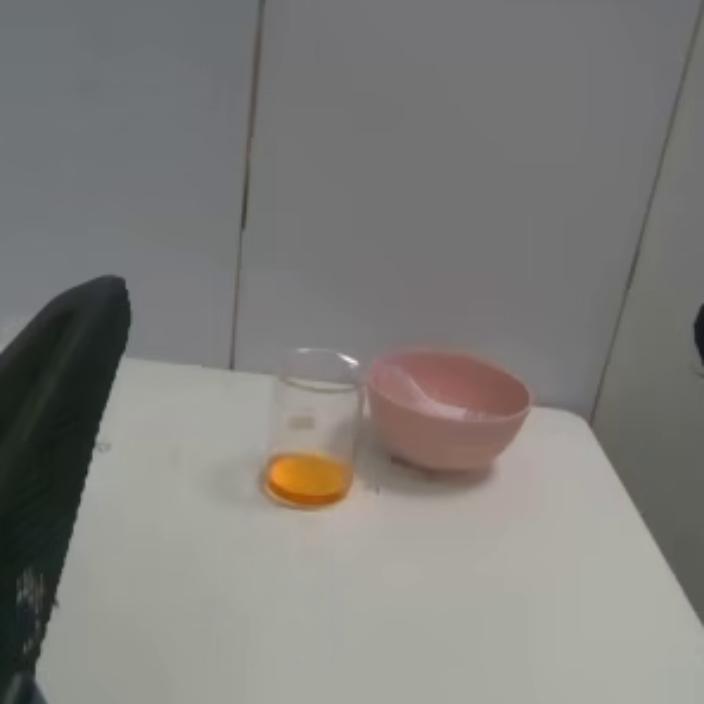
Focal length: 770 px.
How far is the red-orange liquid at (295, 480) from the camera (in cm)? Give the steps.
Physical size ≈ 6.8 cm
Opposite edges: (266, 480), (349, 480)
Size in pixels = 349 - 266 = 83 px
Distance from the camera = focal length × physical size / size in pixels = 770 × 6.8 / 83 = 63.1 cm
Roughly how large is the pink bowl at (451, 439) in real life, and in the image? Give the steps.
Physical size ≈ 14.5 cm
Opposite edges: (370, 408), (529, 408)
Size in pixels = 529 - 370 = 159 px
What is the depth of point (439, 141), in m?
0.74
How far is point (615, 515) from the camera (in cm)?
65.3
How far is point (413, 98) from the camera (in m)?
0.73
